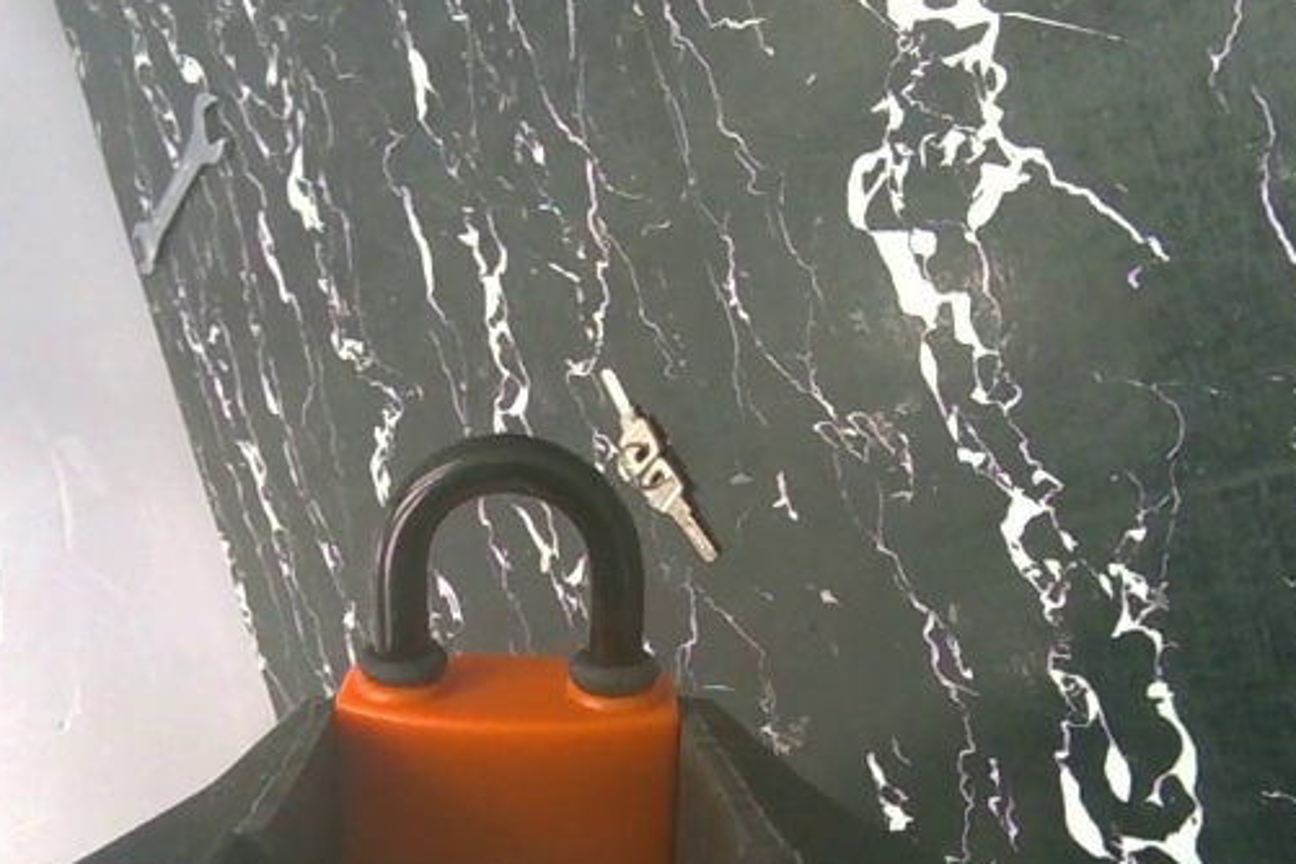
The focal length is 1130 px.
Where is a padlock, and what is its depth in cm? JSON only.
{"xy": [508, 751], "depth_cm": 13.0}
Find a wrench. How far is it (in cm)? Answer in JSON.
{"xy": [203, 153], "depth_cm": 64.2}
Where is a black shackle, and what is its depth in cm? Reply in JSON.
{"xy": [492, 464], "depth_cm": 12.8}
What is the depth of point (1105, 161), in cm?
26.0
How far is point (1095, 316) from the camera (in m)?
0.271
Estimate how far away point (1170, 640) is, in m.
0.276
